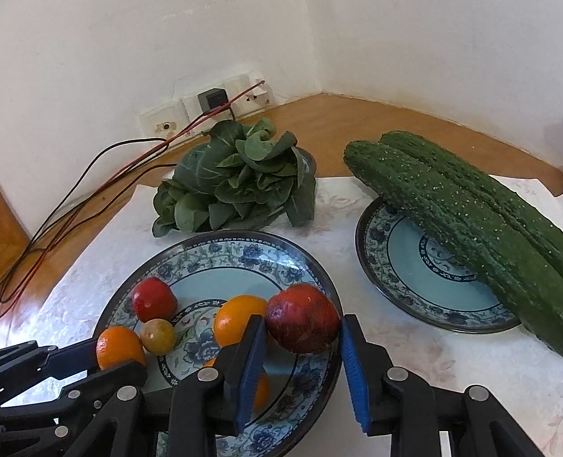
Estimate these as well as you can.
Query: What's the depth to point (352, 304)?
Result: 160 millimetres
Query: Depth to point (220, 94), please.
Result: 450 millimetres
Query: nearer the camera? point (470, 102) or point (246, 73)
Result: point (470, 102)
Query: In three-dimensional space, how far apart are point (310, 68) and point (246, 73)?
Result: 192 millimetres
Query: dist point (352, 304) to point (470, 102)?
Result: 390 millimetres
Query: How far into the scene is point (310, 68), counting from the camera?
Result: 585 millimetres
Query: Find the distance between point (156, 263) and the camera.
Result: 207 millimetres
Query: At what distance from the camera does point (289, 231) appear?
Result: 226 millimetres
